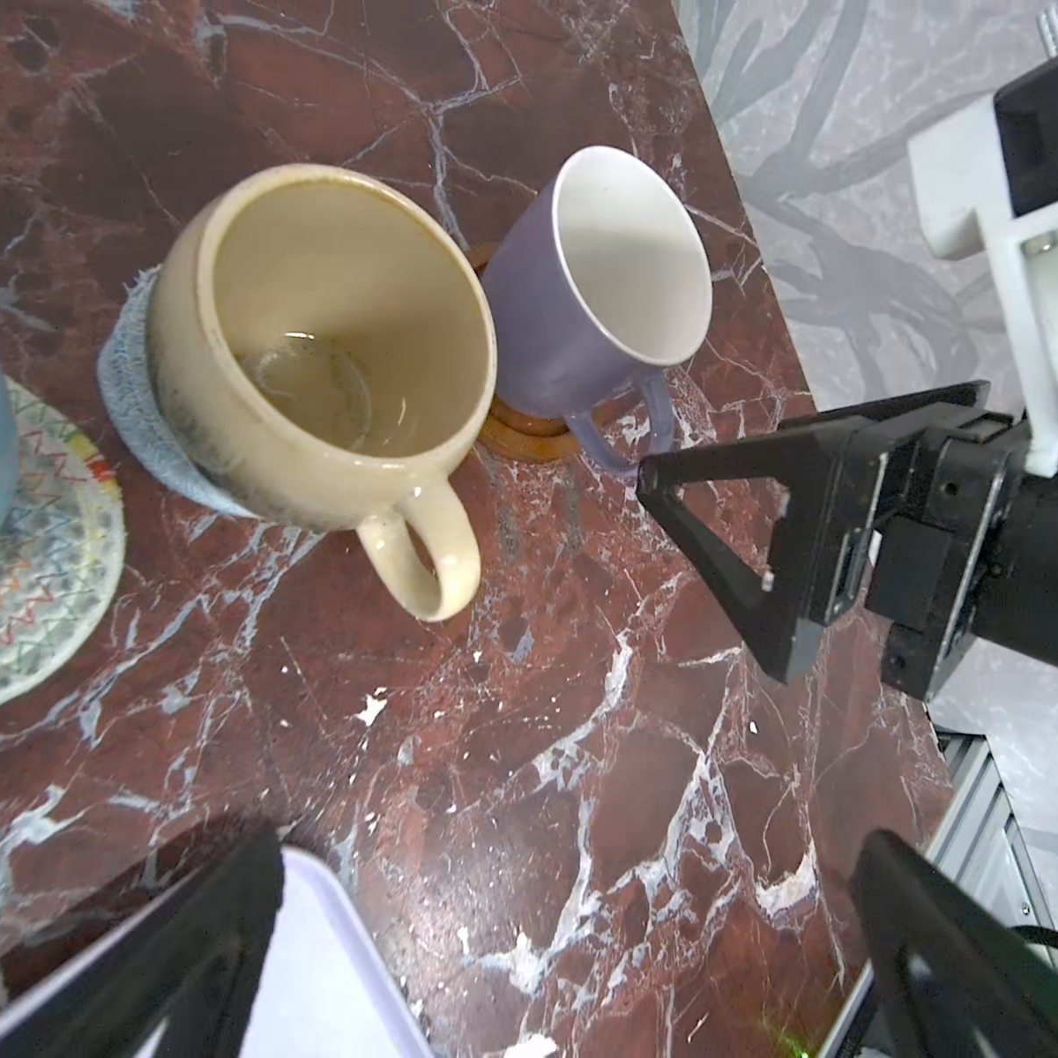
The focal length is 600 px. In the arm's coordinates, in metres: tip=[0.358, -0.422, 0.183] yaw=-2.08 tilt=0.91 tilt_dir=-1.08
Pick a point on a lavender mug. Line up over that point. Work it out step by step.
Lavender mug: pixel (631, 270)
Where the gripper would land: (306, 770)
Gap right in the picture: about 0.113 m
Gap up in the picture: about 0.213 m
Picture right, in the arm's axes = (cos(yaw), sin(yaw)) = (cos(-2.08), sin(-2.08)) = (-0.487, -0.873)
Picture up, in the arm's axes = (-sin(yaw), cos(yaw)) = (0.873, -0.487)
Move = gap right * picture right + gap up * picture up = 0.113 * (-0.487, -0.873) + 0.213 * (0.873, -0.487) = (0.131, -0.202) m
Goal = tip + move = (0.358, -0.422) + (0.131, -0.202) = (0.489, -0.624) m
Distance to move = sqrt(0.131^2 + (-0.202)^2) = 0.241 m
Lined up already (within 0.02 m)? 0.241 >= 0.02, so no
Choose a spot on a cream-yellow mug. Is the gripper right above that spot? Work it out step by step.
Cream-yellow mug: pixel (319, 324)
Where the gripper would land: (306, 770)
Gap right in the picture: about -0.018 m, after correcting for the viewing angle (in raw pixels, the point is right of the landing spot)
Gap up in the picture: about 0.161 m
Picture right, in the arm's axes = (cos(yaw), sin(yaw)) = (cos(-2.08), sin(-2.08)) = (-0.487, -0.873)
Picture up, in the arm's axes = (-sin(yaw), cos(yaw)) = (0.873, -0.487)
Move = gap right * picture right + gap up * picture up = -0.018 * (-0.487, -0.873) + 0.161 * (0.873, -0.487) = (0.149, -0.063) m
Goal = tip + move = (0.358, -0.422) + (0.149, -0.063) = (0.507, -0.485) m
Distance to move = sqrt(0.149^2 + (-0.063)^2) = 0.162 m
Lined up (within 0.02 m)? 0.162 >= 0.02, so no
